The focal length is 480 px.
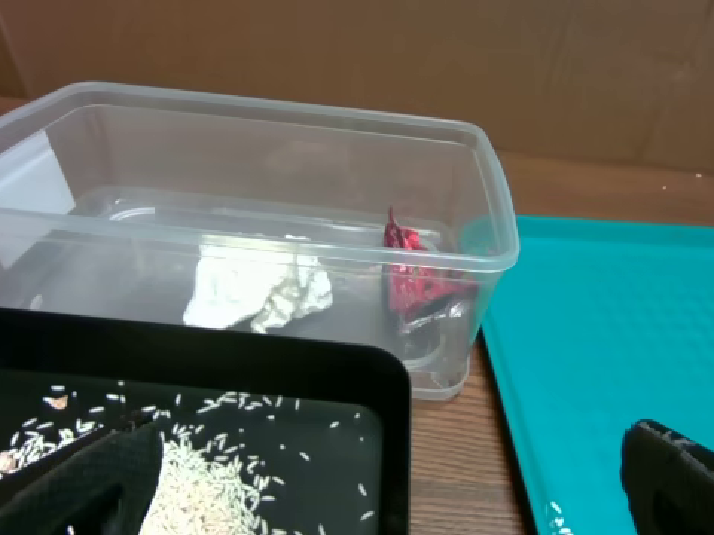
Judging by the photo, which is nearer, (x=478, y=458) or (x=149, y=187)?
(x=478, y=458)

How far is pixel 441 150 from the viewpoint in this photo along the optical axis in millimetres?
370

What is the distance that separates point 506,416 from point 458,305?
7.8 cm

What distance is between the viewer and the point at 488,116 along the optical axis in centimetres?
57.5

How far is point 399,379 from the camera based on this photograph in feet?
0.83

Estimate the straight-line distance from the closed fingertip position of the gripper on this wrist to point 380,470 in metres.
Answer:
0.17

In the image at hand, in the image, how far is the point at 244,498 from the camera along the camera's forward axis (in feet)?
0.77

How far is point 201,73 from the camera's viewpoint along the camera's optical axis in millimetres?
596

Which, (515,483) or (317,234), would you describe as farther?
(317,234)

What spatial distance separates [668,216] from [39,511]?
57.2 cm

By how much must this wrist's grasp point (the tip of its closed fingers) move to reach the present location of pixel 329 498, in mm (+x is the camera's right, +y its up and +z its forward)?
(-20, -80, 143)

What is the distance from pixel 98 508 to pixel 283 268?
17.1 centimetres

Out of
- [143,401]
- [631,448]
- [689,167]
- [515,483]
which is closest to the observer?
[631,448]

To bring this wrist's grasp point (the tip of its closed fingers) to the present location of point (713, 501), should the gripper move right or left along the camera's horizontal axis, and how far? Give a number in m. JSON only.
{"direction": "right", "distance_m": 0.046}

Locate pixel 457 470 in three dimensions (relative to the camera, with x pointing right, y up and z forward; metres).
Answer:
(0.054, -0.110, 0.256)

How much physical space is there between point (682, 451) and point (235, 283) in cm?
24.5

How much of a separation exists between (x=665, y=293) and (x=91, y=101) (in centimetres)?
47.8

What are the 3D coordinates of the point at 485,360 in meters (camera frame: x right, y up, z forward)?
(0.087, -0.062, 0.318)

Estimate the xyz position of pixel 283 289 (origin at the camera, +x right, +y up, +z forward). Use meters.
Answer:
(-0.040, -0.012, 0.271)

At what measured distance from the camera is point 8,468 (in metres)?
0.24

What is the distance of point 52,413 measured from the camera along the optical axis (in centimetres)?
26.8

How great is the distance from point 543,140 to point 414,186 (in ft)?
0.92

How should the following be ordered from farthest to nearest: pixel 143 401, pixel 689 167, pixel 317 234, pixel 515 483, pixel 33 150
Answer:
pixel 689 167
pixel 317 234
pixel 33 150
pixel 143 401
pixel 515 483

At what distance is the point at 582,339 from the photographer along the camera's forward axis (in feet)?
1.10

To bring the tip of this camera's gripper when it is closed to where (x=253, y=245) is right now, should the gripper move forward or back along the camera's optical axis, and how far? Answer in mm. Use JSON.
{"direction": "forward", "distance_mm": 141}

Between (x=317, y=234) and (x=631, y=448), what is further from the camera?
(x=317, y=234)

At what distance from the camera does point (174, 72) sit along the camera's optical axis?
1.975 feet
